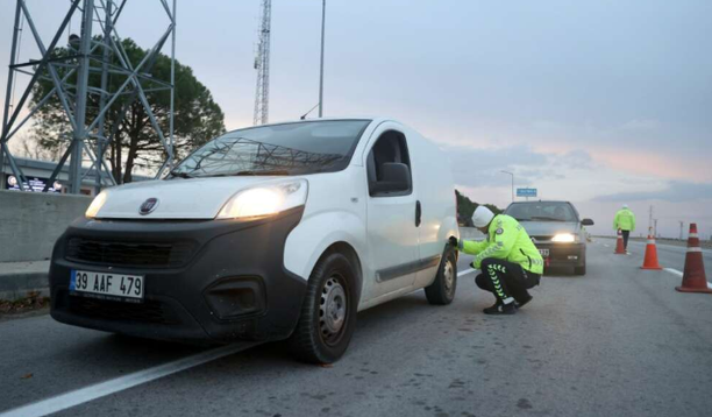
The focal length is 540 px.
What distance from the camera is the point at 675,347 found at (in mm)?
4173

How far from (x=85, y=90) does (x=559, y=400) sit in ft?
45.0

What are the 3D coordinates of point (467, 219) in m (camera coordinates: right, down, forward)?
(1.55, 0.15, 7.53)

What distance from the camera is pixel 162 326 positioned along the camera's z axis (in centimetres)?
293

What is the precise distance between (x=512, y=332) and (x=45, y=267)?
4.98 m

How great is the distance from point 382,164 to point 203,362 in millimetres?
1977

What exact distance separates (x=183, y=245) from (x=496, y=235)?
3.65 m

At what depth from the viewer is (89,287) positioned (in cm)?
308

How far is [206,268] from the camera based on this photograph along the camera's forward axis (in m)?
2.89

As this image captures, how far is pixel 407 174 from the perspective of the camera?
13.4 feet

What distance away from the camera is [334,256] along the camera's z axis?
11.4ft

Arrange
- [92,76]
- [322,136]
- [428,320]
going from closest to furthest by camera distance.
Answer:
[322,136] → [428,320] → [92,76]

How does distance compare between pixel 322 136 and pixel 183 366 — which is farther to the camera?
pixel 322 136

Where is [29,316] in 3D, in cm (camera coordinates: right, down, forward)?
(-299, 99, 495)

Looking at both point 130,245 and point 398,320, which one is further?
point 398,320

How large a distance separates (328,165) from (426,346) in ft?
5.03

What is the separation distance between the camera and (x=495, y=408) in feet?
9.05

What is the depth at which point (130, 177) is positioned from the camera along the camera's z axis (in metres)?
27.7

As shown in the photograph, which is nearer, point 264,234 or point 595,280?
point 264,234

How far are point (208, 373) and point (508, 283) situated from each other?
345cm

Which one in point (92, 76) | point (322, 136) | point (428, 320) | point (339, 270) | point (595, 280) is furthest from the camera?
point (92, 76)

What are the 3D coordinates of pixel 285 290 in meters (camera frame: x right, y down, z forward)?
(-0.40, 0.47, 3.07)

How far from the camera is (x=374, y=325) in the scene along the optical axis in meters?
4.79
